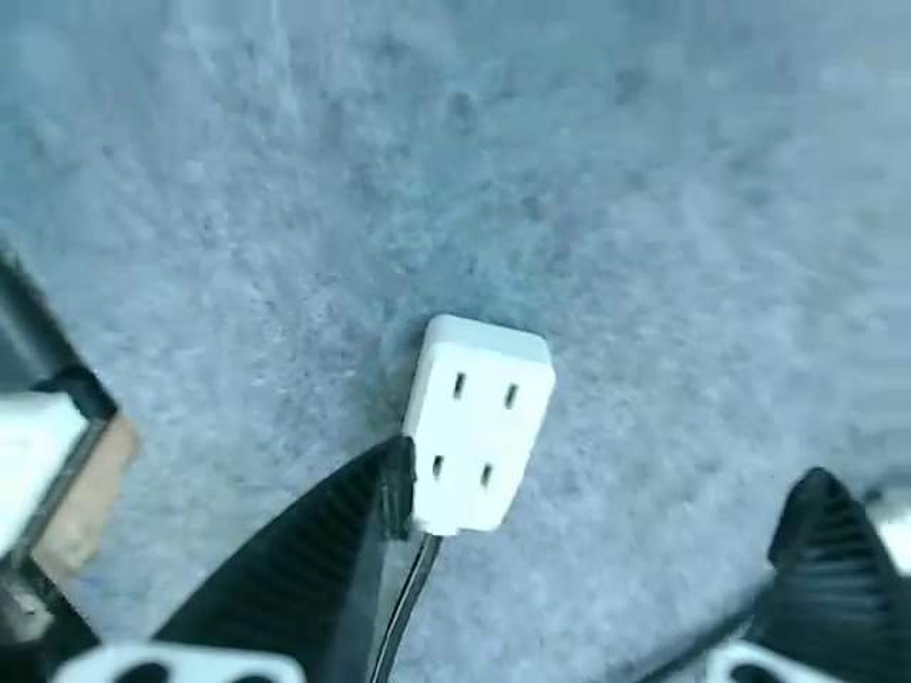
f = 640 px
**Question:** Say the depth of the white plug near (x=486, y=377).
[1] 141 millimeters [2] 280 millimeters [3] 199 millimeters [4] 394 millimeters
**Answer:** [1] 141 millimeters

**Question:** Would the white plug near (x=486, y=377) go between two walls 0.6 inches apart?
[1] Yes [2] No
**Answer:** [2] No

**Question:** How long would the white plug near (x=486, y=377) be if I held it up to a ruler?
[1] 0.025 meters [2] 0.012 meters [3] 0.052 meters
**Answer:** [3] 0.052 meters

